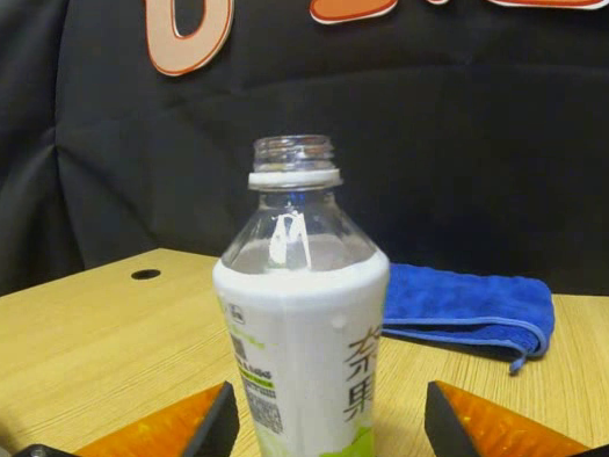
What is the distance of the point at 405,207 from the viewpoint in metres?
0.42

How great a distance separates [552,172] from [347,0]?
31.1 cm

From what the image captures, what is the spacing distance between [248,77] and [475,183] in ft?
1.08

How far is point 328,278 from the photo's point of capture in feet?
0.31

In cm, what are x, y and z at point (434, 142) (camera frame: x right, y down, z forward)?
(13.8, -10.5, 36.8)

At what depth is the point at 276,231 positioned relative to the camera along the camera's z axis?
4.11 inches

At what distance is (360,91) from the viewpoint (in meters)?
0.39

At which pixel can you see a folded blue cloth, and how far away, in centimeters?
(469,304), 31.4 centimeters

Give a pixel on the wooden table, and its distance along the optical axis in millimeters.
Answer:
(69,350), 334 millimeters

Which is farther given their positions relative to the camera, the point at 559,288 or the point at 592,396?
the point at 559,288

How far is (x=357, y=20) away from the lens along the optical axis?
1.162 feet

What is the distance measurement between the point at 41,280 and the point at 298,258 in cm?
93.6

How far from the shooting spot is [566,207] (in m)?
0.31

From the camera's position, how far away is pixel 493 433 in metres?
0.09

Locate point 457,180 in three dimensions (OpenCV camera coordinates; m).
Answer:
(0.163, -0.059, 0.369)

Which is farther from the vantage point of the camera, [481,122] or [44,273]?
[44,273]

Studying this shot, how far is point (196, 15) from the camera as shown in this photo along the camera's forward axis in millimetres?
482

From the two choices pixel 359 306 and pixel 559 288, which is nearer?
pixel 359 306

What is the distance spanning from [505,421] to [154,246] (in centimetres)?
71.3

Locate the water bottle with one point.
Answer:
(306, 350)
